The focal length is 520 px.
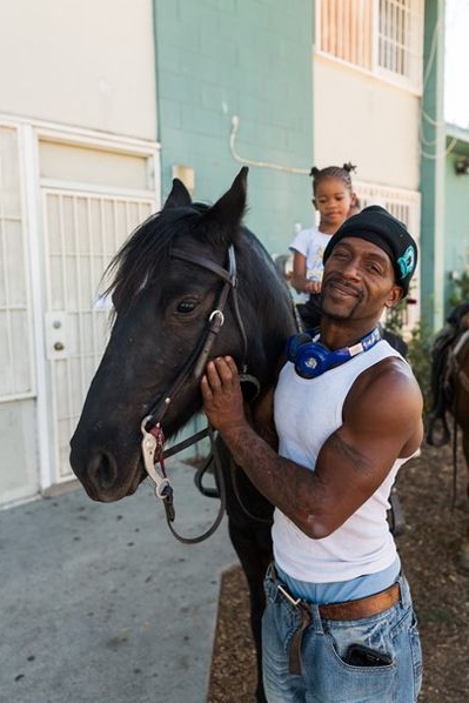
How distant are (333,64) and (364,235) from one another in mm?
6201

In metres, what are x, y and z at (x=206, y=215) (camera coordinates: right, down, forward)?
(-0.08, -0.37, 1.40)

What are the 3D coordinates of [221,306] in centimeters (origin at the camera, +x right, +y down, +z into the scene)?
(-3, -12, 138)

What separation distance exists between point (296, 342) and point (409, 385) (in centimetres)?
38

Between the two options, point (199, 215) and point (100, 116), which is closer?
point (199, 215)

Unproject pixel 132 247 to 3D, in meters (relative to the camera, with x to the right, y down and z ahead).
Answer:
(-0.28, -0.28, 1.40)

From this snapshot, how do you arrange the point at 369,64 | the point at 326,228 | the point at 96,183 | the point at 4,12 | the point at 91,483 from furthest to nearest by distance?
the point at 369,64, the point at 96,183, the point at 4,12, the point at 326,228, the point at 91,483

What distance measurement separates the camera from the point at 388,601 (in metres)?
1.31

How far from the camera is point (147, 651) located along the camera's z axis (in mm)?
2715

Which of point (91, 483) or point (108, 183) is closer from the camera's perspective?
point (91, 483)

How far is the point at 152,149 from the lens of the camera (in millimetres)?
4797

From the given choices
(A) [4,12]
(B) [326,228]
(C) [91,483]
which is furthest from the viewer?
(A) [4,12]

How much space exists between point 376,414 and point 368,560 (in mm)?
423

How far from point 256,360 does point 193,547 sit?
260 cm

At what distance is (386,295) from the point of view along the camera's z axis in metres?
1.30

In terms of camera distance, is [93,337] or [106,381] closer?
[106,381]

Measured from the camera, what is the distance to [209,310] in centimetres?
138

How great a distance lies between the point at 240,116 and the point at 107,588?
15.1 ft

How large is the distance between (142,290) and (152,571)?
2626mm

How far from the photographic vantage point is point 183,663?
2.63 m

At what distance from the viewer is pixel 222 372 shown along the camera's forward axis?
1334 mm

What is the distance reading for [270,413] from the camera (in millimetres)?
1539

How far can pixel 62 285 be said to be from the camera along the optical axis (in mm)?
4545
